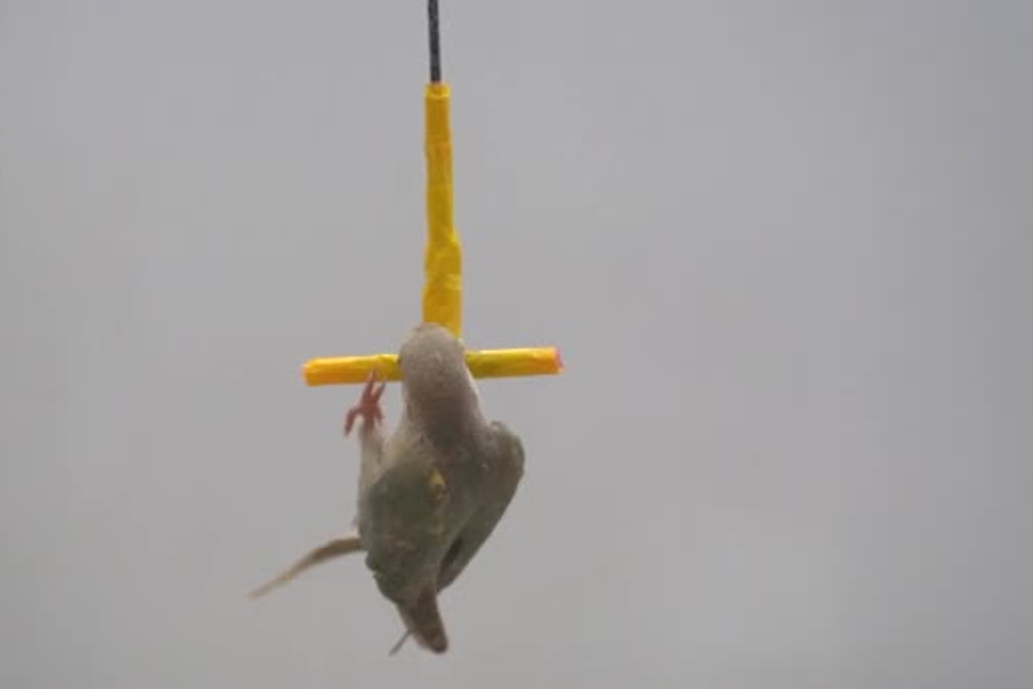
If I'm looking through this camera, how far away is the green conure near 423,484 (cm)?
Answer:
Around 85.2 cm.
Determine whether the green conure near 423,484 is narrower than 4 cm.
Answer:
nope
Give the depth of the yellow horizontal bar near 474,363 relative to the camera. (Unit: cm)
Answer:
Looks like 88.7 cm.
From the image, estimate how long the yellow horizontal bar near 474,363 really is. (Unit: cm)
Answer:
Approximately 11.1 cm.
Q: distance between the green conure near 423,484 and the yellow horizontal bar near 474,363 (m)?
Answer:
Roughly 0.065 m in a straight line.
